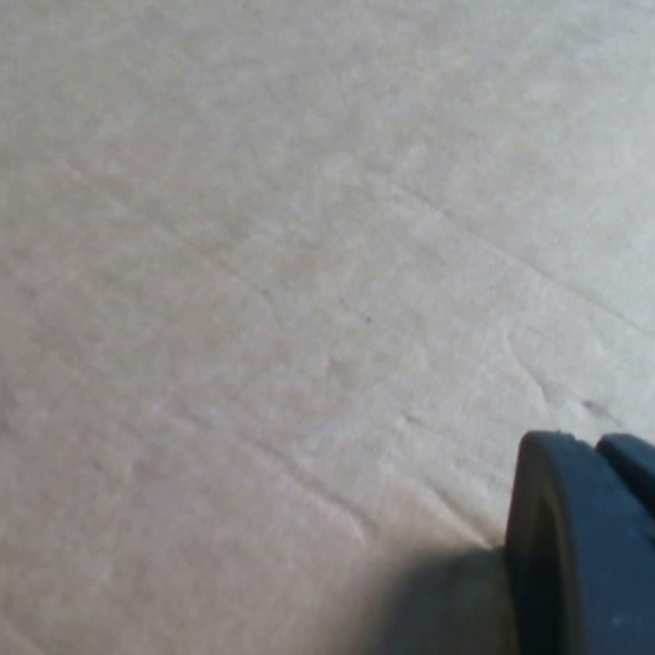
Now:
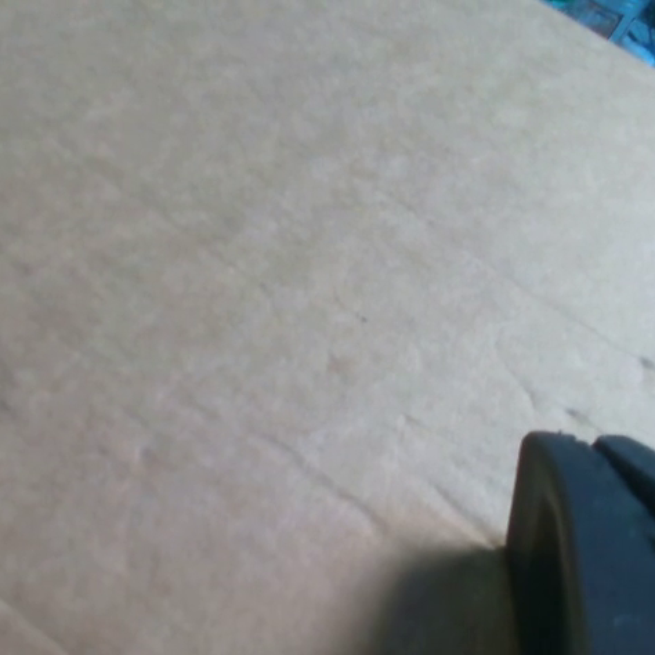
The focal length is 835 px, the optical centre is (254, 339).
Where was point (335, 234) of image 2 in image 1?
[343, 233]
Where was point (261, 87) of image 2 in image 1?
[275, 87]
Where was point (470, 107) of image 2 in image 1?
[499, 86]
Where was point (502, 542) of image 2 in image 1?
[501, 541]
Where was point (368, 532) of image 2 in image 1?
[358, 536]
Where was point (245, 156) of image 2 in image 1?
[254, 161]
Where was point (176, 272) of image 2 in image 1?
[177, 285]
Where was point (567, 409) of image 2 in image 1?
[583, 401]
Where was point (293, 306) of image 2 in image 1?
[295, 310]
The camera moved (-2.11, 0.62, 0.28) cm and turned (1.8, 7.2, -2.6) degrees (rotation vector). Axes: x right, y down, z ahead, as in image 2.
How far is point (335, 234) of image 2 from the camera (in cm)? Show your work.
In image 1: (343, 233)
Lens distortion: small
Without the rotation = (343, 233) rotated by (-1.8, -7.2, 2.6) degrees = (242, 262)
Parallax in x = 242 - 335 = -93 px
Pixels from centre = 242 - 254 = -12 px
Depth = (focal length · move right - pixels from centre · move ahead) / parallax = (835 · (-2.11) - (-12) · 0.28) / (-93) = (-1761.85 - (-3.36)) / (-93) = -1758.49 / (-93) = 18.9 cm
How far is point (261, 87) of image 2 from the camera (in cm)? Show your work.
In image 1: (275, 87)
Lens distortion: small
Without the rotation = (275, 87) rotated by (-1.8, -7.2, 2.6) degrees = (181, 113)
Parallax in x = 181 - 261 = -80 px
Pixels from centre = 181 - 254 = -73 px
Depth = (focal length · move right - pixels from centre · move ahead) / parallax = (835 · (-2.11) - (-73) · 0.28) / (-80) = (-1761.85 - (-20.44)) / (-80) = -1741.41 / (-80) = 21.8 cm
